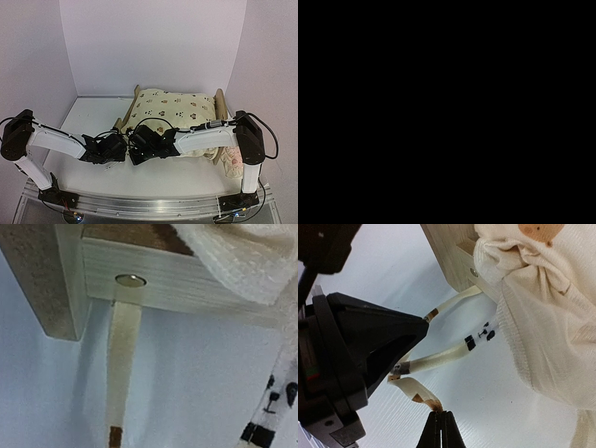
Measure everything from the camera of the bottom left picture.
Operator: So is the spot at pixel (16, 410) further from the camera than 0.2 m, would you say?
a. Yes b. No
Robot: b. No
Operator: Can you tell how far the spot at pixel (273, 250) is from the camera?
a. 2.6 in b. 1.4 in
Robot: a. 2.6 in
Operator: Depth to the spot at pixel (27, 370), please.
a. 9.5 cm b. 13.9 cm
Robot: b. 13.9 cm
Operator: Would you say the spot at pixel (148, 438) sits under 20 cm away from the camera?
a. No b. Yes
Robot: b. Yes
